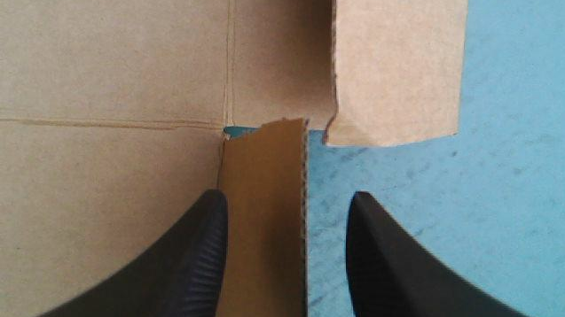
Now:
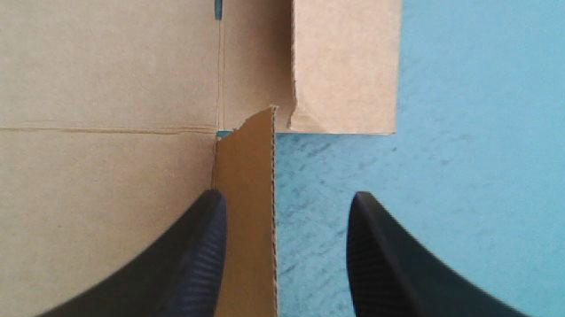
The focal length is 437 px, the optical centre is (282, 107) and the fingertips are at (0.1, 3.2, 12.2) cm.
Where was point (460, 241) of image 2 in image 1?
[534, 270]
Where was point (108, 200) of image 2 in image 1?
[83, 215]
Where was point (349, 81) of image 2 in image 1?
[408, 70]
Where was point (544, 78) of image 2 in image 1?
out of view
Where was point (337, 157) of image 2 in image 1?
[379, 161]
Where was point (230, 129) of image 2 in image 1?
[242, 127]
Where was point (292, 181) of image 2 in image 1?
[320, 191]
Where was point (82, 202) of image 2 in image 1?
[50, 215]
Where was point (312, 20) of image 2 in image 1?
out of view
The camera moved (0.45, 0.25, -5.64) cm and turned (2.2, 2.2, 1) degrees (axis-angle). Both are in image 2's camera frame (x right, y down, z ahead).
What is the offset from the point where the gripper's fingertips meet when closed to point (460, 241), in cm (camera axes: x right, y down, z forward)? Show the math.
Same point in image 1: (534, 270)
Lens distortion: small
With the camera's turn undone = (534, 270) rotated by (-2.2, -2.2, -1) degrees = (519, 281)
Disparity in x = 519 − 460 = 59 px
Pixels from centre = 519 − 282 = 237 px
Depth = (focal length × move right − pixels from centre × move ahead) / disparity = (437 × 0.45 − 237 × (-5.64)) / 59 = (196.65 − (-1336.68)) / 59 = 1533.33 / 59 = 26.0 cm
Right of the camera ≈ 10.5 cm
Down from the camera ≈ 7.9 cm
Offset = (right, down, depth) − fingertips = (10.5, 7.9, 26.0) − (0.1, 3.2, 12.2) = (10.4, 4.7, 13.8) cm
Between the fingers? no
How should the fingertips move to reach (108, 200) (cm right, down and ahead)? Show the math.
Same point in image 1: (83, 215)
Lens distortion: small
With the camera's turn undone = (83, 215) rotated by (-2.2, -2.2, -1) degrees = (62, 239)
Disparity in x = 62 − 108 = -46 px
Pixels from centre = 62 − 282 = -220 px
Depth = (focal length × move right − pixels from centre × move ahead) / disparity = (437 × 0.45 − (-220) × (-5.64)) / (-46) = (196.65 − 1240.8) / (-46) = -1044.15 / (-46) = 22.7 cm
Right of the camera = (x − centre x) × depth / focal length = (108 − 282) × 22.7 / 437 = -9.0 cm
Down from the camera = (y − centre y) × depth / focal length = (200 − 107) × 22.7 / 437 = 4.8 cm
Offset = (right, down, depth) − fingertips = (-9.0, 4.8, 22.7) − (0.1, 3.2, 12.2) = (-9.1, 1.6, 10.5) cm
Between the fingers? no
